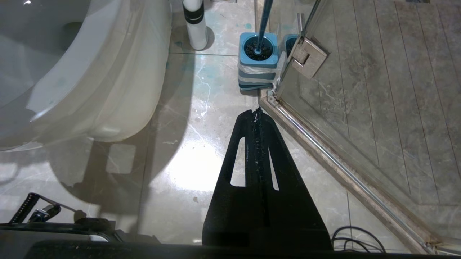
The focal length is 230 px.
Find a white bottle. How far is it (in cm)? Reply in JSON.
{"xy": [196, 22], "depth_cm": 66.3}
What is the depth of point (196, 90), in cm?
73.6
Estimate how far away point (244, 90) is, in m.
0.714
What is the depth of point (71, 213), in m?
0.624
